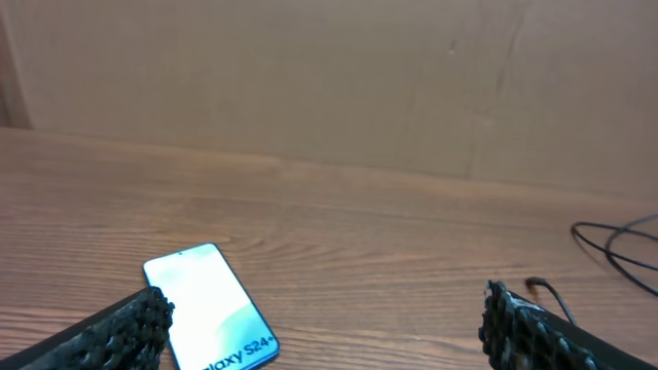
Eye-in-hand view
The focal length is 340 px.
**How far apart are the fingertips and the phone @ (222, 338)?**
21.5 centimeters

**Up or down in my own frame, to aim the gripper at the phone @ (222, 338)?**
down

